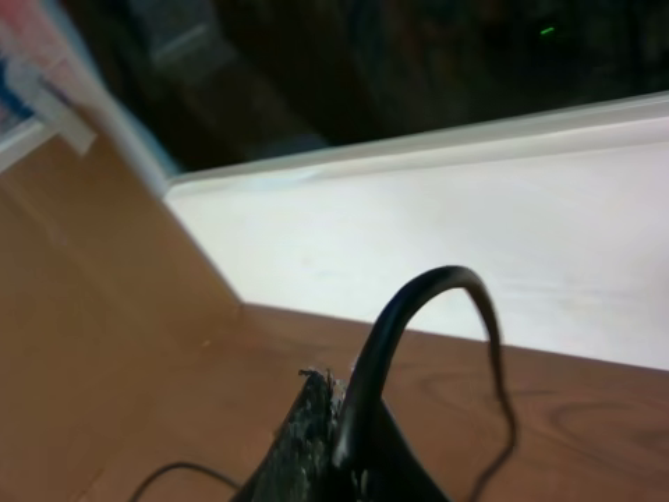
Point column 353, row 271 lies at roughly 33.0 in from the camera.
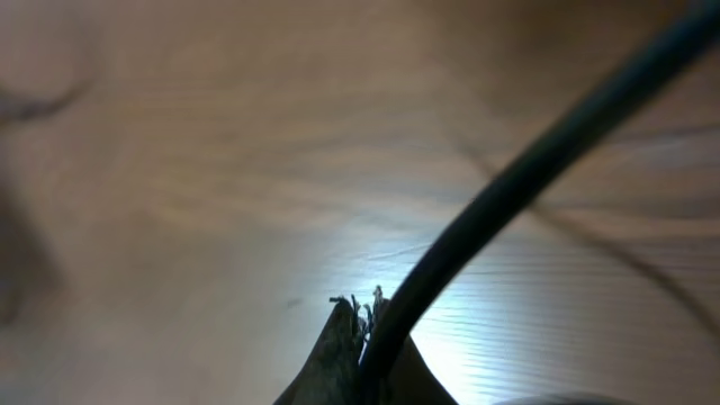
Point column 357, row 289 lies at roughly 8.9 in from the camera.
